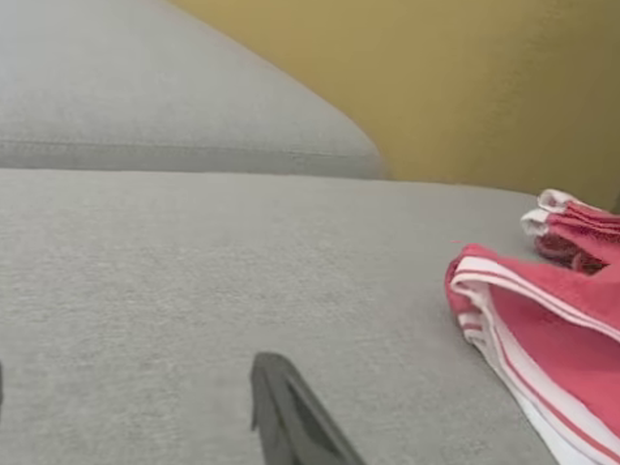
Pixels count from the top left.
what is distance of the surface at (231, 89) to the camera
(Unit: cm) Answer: It's 72.4 cm away.
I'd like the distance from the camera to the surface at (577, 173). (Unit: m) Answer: It's 0.869 m away.
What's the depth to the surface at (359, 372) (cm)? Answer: Approximately 27.4 cm.
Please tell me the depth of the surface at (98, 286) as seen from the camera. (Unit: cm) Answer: 26.3 cm.
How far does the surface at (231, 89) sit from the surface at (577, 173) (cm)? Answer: Approximately 42.4 cm.
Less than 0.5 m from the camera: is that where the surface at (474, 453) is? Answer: Yes
